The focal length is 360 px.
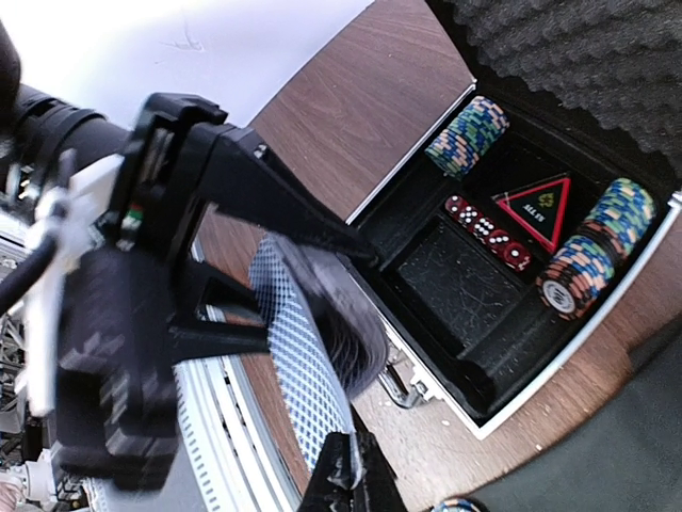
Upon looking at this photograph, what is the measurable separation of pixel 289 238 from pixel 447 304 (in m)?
0.178

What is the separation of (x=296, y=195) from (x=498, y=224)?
7.37 inches

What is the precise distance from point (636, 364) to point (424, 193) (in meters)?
0.218

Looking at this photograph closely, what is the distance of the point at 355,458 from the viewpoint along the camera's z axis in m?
0.076

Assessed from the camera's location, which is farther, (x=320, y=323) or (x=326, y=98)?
(x=326, y=98)

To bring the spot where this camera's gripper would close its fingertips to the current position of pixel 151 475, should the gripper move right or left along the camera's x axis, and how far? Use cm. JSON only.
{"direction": "left", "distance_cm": 3.9}

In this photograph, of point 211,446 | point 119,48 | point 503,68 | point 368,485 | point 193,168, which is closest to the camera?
point 368,485

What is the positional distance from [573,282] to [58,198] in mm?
242

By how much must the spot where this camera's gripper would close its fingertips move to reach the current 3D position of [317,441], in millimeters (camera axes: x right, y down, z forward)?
(-11, 3, 10)

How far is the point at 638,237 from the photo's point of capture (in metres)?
0.179

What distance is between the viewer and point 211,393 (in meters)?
0.388

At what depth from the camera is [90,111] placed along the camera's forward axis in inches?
4.46

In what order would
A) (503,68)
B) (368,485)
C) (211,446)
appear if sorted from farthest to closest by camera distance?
(211,446), (503,68), (368,485)

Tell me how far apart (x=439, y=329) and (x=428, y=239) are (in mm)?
76

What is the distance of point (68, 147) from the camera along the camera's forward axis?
0.100 metres

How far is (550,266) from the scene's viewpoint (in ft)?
0.677

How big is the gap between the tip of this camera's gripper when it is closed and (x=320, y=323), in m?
0.043

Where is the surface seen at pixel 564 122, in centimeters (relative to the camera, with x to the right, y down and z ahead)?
(16.2, -9.7, 22.3)

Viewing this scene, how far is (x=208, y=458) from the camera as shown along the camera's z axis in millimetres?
356

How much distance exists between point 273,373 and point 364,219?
179 mm

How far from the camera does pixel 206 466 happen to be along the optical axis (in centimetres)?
35.3

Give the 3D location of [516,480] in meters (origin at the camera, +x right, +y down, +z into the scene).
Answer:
(0.116, 0.155, 0.195)

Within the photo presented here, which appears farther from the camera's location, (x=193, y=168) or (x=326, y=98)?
(x=326, y=98)

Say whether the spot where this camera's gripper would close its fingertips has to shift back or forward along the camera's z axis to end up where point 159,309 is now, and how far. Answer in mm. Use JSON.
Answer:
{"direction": "back", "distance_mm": 25}

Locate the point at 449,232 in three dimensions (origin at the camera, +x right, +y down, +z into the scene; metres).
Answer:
(0.084, -0.017, 0.287)

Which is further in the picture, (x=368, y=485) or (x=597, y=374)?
(x=597, y=374)

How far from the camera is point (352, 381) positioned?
11.6 cm
